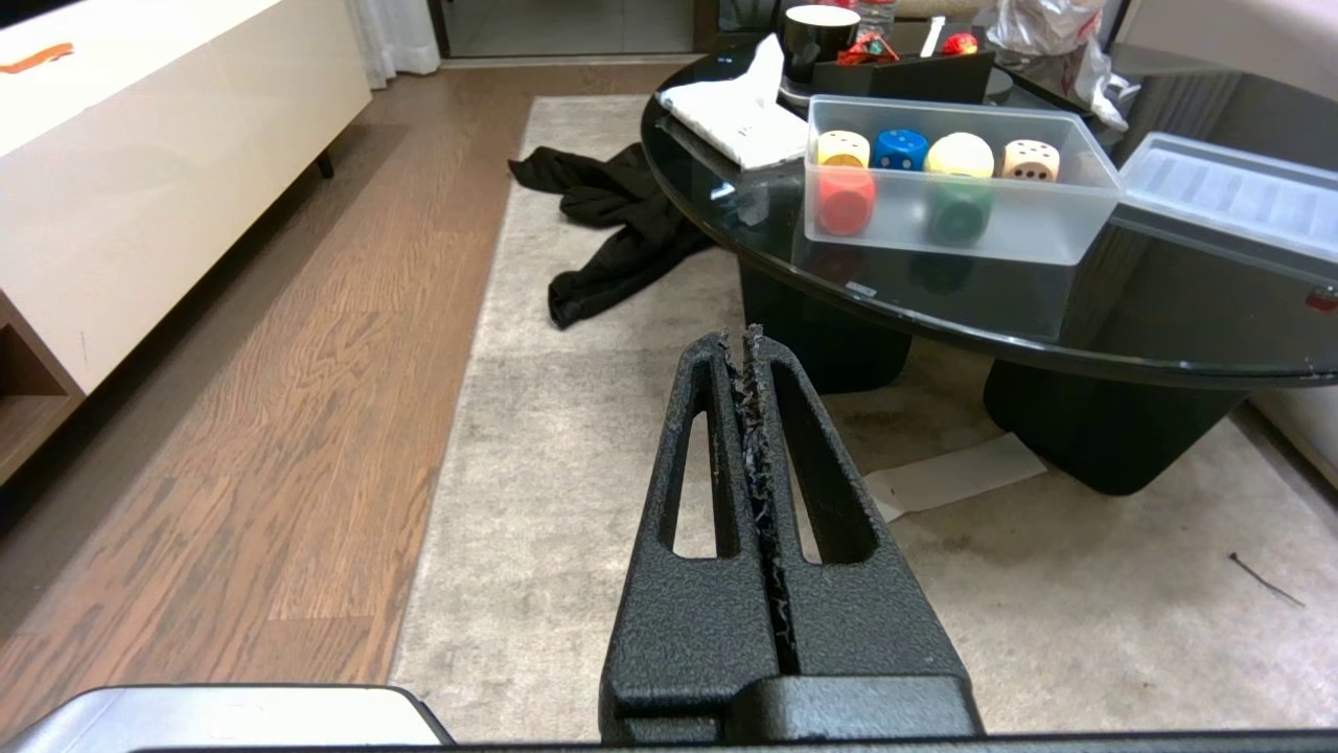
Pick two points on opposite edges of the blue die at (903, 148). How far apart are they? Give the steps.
Physical size ≈ 5.0 cm
Edges: (873, 146), (927, 151)
Size in pixels = √((927 − 873)² + (151 − 146)²) = 54 px
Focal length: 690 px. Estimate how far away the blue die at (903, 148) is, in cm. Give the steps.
Depth = focal length × physical size ÷ size in pixels = 690 × 5.0 ÷ 54 = 63.9 cm
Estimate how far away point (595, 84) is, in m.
2.120
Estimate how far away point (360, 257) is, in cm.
136.9
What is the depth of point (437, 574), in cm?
83.2
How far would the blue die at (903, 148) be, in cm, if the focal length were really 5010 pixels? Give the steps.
Depth = focal length × physical size ÷ size in pixels = 5010 × 5.0 ÷ 54 = 463.9 cm
